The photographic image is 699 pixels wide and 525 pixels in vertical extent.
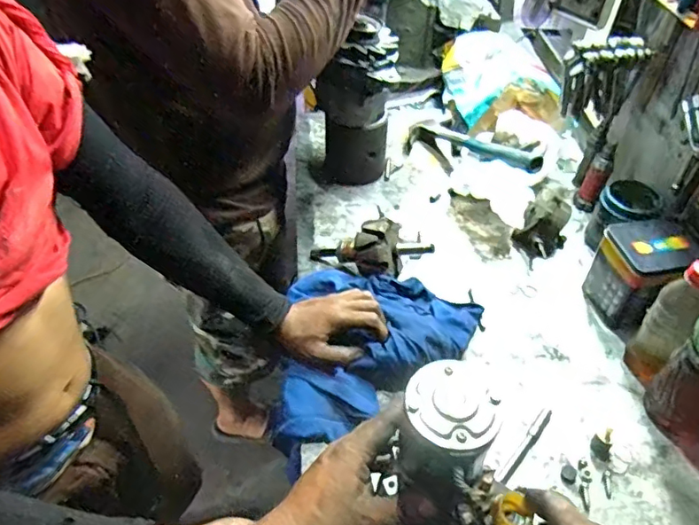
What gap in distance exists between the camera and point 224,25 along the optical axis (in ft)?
2.145

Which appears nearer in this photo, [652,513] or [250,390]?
[652,513]

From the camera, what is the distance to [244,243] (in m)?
0.967

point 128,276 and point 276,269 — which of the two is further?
point 128,276

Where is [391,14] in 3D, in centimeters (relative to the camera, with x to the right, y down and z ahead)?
(9.0, -53.0, 116.3)

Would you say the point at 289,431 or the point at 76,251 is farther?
the point at 76,251

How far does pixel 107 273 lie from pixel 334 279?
4.516 feet

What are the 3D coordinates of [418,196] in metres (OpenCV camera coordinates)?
(0.128, -0.122, 0.999)

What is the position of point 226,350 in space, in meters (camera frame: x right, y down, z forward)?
(-0.278, 0.200, 1.252)

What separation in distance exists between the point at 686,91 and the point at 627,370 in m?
0.397

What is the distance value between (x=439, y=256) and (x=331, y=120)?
12.30 inches

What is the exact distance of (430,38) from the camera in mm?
1258

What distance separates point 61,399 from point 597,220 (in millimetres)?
812

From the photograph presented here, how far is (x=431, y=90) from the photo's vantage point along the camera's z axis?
132.2 cm

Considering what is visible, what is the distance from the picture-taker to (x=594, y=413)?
690 mm

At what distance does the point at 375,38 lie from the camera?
860mm

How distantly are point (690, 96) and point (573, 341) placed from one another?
0.375 metres

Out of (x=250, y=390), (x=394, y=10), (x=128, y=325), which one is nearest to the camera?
(x=394, y=10)

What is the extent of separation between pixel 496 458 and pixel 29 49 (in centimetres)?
64.7

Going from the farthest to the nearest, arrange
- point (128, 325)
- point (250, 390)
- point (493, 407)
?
point (128, 325) > point (250, 390) > point (493, 407)

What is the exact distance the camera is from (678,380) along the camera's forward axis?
2.074 feet

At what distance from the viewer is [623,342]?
772 millimetres

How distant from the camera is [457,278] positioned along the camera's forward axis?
854mm
